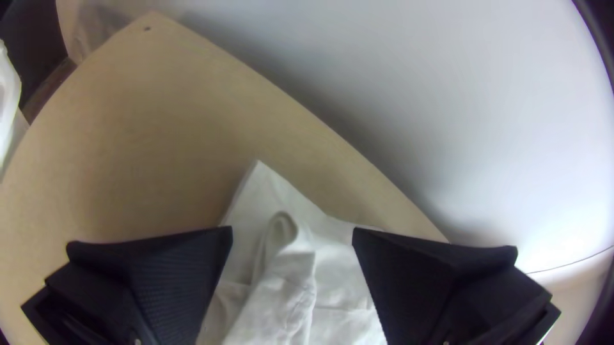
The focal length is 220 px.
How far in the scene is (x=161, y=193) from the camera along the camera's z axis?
0.133m

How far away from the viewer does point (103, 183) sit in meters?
0.112

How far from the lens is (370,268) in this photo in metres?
0.091

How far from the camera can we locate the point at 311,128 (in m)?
0.213

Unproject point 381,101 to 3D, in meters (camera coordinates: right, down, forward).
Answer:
(0.131, -0.109, 0.289)

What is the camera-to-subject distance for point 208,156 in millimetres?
157

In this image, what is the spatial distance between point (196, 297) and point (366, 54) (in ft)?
0.956

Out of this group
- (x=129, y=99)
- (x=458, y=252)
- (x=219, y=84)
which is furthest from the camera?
(x=219, y=84)

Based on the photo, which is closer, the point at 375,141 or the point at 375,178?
the point at 375,178

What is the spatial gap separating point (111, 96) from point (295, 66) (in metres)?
0.245

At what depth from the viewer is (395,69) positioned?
23.6 centimetres

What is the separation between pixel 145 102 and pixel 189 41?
0.082 meters

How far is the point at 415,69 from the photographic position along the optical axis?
0.222 meters

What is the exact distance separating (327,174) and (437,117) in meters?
0.206

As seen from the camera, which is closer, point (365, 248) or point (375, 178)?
point (365, 248)

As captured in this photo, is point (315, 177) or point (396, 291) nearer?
point (396, 291)

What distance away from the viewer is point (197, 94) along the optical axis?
0.163 m

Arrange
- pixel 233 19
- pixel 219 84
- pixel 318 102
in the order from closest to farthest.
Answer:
pixel 219 84, pixel 233 19, pixel 318 102

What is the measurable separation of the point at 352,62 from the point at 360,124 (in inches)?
4.55

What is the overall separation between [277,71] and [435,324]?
34.1 centimetres

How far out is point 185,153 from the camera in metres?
0.149

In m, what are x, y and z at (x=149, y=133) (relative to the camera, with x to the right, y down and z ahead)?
(-0.105, -0.032, 0.137)

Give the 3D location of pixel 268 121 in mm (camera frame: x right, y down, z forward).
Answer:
(-20, -49, 190)
